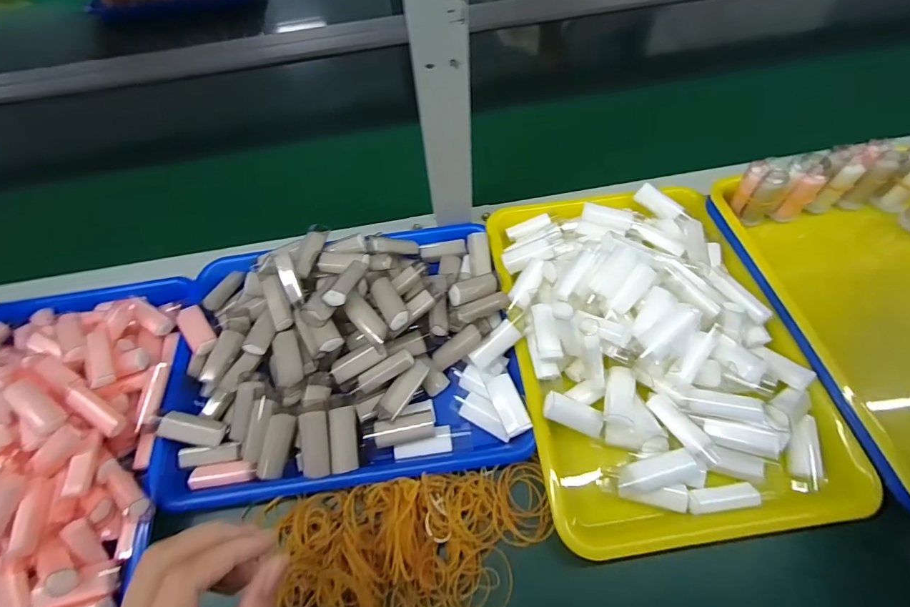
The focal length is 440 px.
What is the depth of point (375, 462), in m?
0.383
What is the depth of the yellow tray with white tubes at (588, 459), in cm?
41.2
